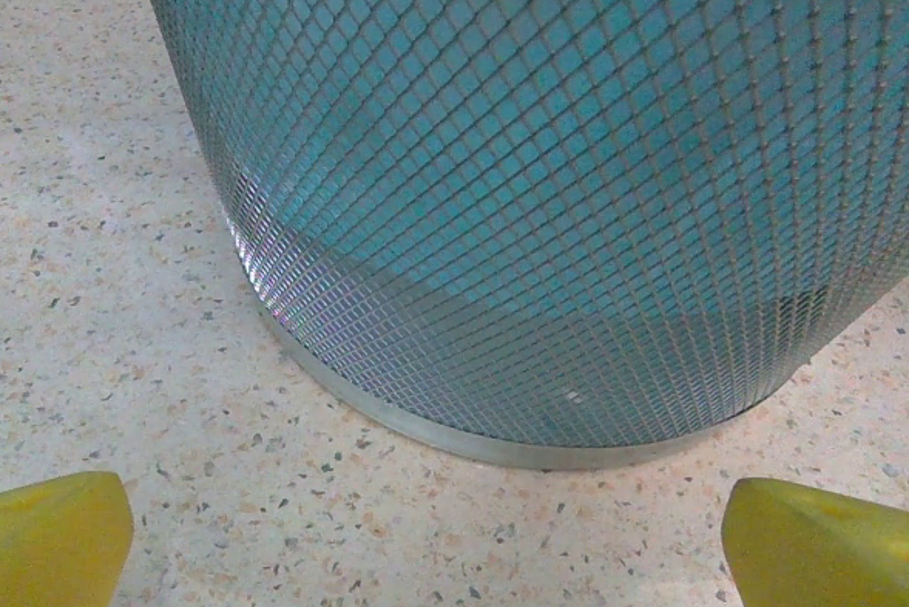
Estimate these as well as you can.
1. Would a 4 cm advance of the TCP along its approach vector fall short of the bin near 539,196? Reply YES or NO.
NO.
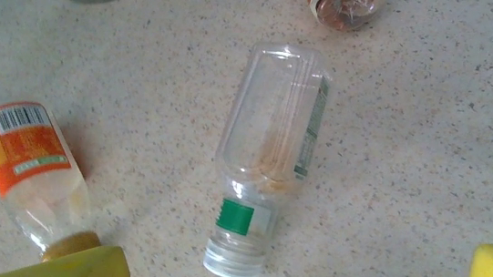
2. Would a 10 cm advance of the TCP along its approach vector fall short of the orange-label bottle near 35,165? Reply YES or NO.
YES.
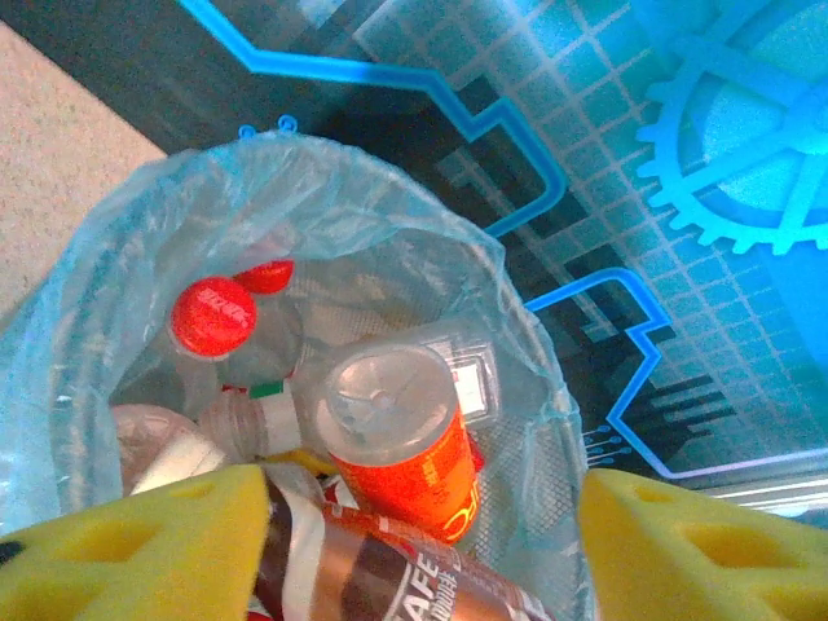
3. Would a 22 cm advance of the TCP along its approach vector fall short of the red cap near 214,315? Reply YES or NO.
NO.
